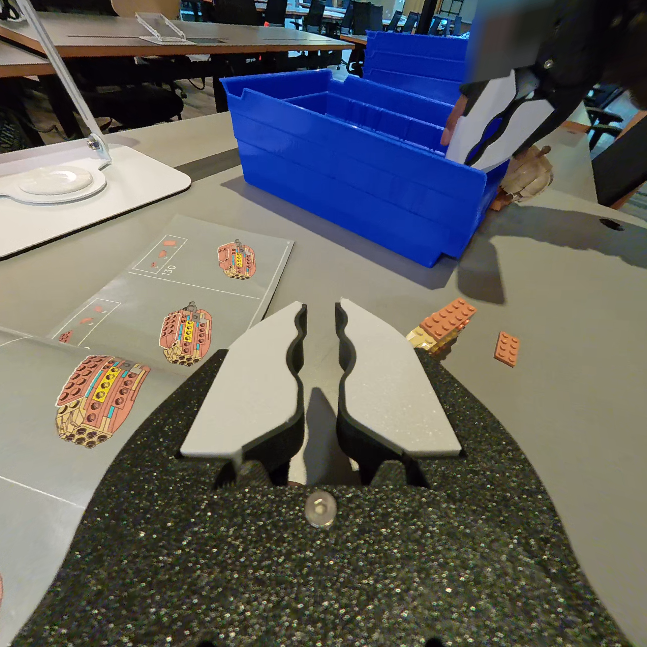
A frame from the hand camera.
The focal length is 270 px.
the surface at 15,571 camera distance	10 cm
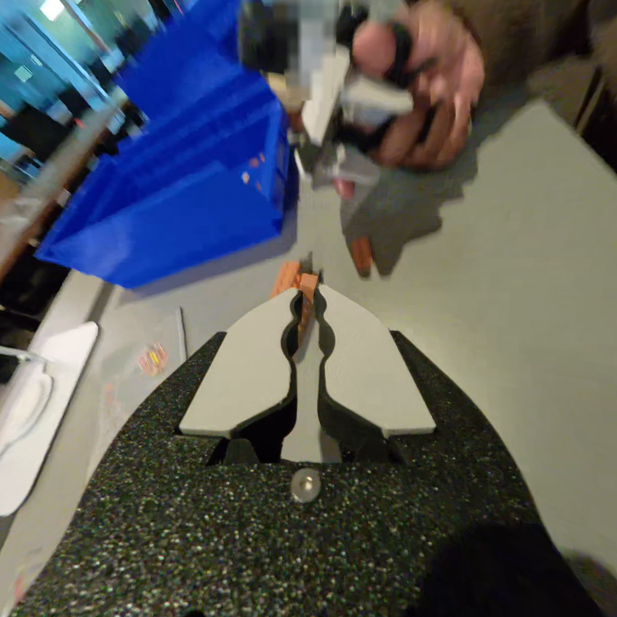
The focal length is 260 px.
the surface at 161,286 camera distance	36 cm
